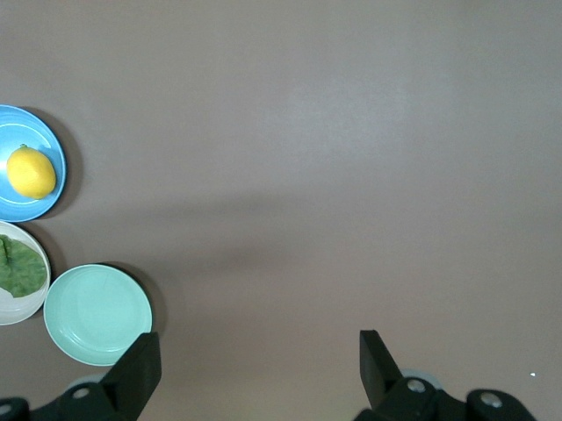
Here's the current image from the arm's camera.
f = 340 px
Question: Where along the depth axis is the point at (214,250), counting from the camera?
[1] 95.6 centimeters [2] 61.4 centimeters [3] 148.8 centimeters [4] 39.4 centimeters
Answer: 2

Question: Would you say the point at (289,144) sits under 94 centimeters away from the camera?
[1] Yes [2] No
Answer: 1

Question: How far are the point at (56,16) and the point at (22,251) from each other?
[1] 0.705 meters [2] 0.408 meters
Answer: 2

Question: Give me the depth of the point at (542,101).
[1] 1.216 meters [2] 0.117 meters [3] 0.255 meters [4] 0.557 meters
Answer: 4

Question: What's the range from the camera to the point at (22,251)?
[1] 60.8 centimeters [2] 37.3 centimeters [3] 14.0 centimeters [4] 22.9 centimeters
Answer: 1

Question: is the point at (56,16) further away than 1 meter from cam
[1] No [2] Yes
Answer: 1

